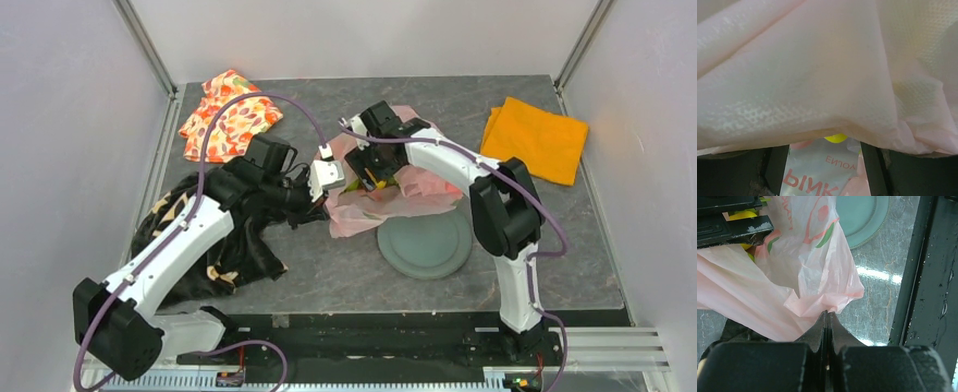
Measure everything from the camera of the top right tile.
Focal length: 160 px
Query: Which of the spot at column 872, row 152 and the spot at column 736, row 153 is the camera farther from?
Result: the spot at column 872, row 152
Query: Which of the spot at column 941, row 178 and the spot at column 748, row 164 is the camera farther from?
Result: the spot at column 748, row 164
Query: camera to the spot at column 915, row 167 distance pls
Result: 5.6 centimetres
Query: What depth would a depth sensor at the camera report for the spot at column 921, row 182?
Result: 5.7 centimetres
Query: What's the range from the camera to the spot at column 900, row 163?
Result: 6.6 centimetres
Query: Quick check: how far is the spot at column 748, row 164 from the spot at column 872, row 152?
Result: 7.5 centimetres
